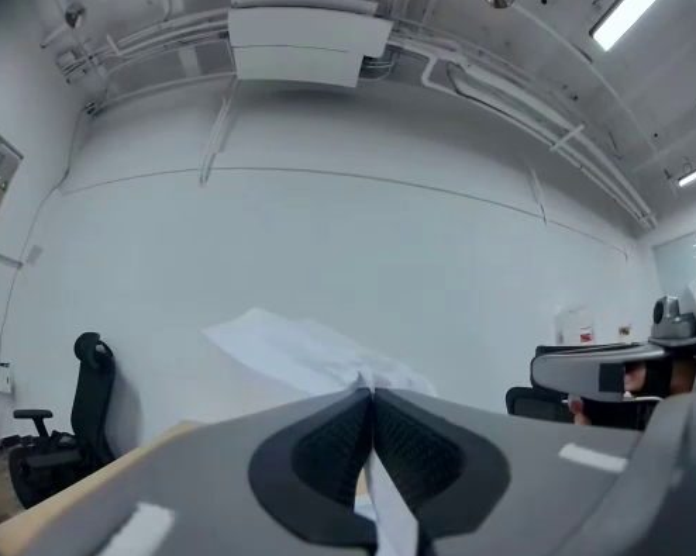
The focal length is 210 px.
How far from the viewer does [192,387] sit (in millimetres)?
829

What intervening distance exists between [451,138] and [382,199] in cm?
100.1

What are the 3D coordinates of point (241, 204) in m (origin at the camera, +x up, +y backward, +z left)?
(0.396, -1.081, 0.579)

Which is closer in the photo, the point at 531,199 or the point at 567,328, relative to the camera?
the point at 567,328

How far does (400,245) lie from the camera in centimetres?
114.0

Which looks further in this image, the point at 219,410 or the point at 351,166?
the point at 351,166

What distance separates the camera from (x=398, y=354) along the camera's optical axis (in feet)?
3.257

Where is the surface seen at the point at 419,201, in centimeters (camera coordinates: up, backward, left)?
(48.0, -123.7, -43.5)

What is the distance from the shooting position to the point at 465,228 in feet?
4.075

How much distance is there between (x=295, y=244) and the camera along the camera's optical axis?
3.490 feet

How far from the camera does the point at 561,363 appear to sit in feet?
1.331

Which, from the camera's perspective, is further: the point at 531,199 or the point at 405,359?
the point at 531,199

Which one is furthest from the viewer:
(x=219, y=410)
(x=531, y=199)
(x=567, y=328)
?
(x=531, y=199)

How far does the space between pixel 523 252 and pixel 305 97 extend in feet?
6.769

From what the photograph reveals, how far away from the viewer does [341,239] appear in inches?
43.41

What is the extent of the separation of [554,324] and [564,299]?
0.986 ft

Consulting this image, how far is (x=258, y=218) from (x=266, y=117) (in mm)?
862

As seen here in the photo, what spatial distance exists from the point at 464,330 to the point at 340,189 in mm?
1075

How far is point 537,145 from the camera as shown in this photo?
1.805m

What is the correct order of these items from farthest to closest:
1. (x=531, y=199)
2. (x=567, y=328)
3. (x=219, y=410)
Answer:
1. (x=531, y=199)
2. (x=567, y=328)
3. (x=219, y=410)

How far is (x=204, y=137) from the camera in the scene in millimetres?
1166

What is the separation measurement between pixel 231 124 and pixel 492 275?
2051 mm

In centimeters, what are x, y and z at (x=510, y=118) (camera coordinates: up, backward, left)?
(128.4, -116.0, -123.3)
